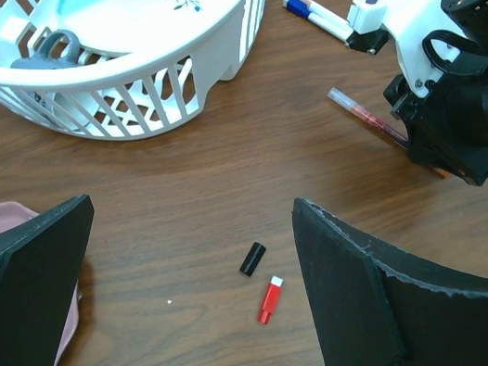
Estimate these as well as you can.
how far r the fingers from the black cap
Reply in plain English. 0.20 metres, roughly.
